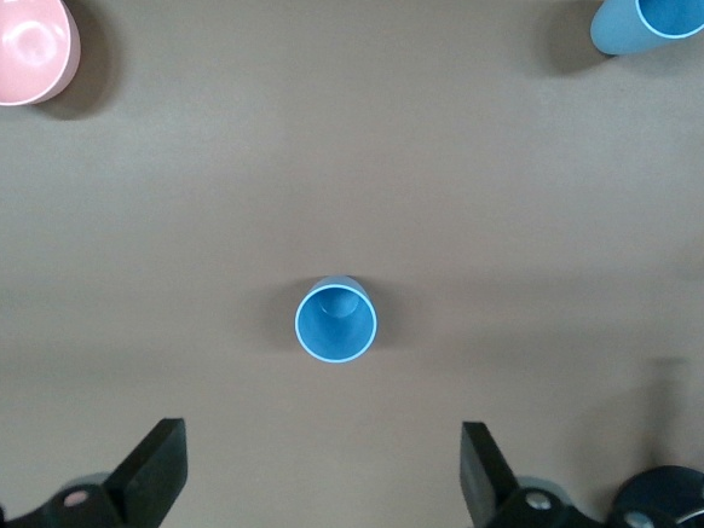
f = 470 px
> Judging from the image, how far is the surface at (537, 180) from the surface at (132, 475) in metres? Roughly is fine.
0.52 meters.
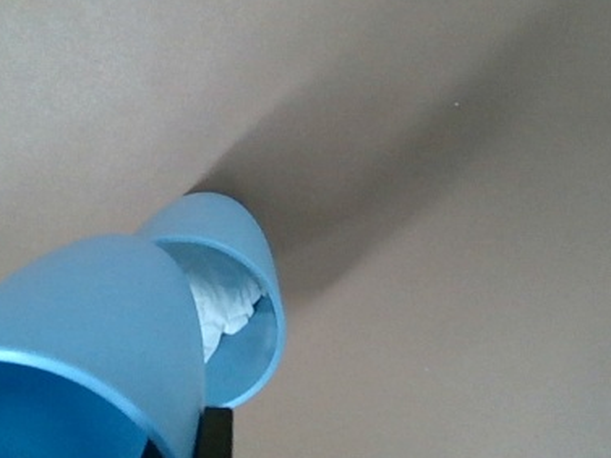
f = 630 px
> Judging from the image, how far is the surface at (509, 8) from the surface at (135, 190) in metres? Roughly is fine.
0.21 meters.
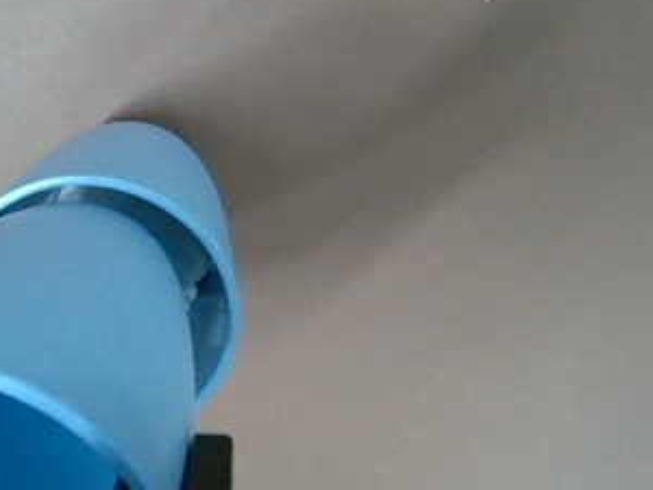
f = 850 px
> Judging from the image, how far is the surface at (619, 190) from the surface at (85, 151) in metres? Roughly is fine.
0.21 meters.
